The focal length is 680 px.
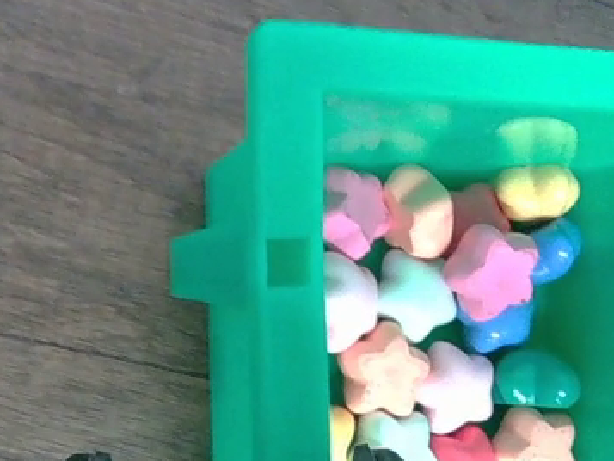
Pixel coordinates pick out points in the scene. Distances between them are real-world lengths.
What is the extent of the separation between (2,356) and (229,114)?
83mm

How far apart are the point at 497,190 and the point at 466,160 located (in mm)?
20

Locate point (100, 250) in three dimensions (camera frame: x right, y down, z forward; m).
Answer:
(-0.051, 0.005, 0.161)

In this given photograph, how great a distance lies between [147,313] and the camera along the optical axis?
16.4 centimetres

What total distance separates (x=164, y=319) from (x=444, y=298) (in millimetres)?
71

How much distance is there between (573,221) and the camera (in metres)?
0.190

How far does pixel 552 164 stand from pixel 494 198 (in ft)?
0.054

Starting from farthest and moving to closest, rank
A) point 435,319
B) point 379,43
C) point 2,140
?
point 435,319, point 2,140, point 379,43

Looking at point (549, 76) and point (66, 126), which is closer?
point (549, 76)

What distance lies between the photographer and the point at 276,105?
0.098 meters

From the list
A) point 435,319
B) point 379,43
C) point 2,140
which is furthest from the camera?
point 435,319

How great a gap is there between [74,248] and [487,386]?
111mm

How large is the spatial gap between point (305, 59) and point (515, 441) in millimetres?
126

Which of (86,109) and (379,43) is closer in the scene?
(379,43)

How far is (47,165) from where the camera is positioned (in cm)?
15.8

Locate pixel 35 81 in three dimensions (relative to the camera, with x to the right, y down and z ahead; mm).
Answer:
(-66, -36, 158)

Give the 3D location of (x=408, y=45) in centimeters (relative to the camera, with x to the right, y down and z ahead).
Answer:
(1.5, -2.9, 10.7)

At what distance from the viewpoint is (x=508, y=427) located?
185 mm

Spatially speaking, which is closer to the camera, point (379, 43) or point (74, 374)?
point (379, 43)

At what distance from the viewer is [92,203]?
16.1 centimetres

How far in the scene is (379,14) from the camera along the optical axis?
0.633ft

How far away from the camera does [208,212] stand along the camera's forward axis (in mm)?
167

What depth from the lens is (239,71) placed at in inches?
6.97
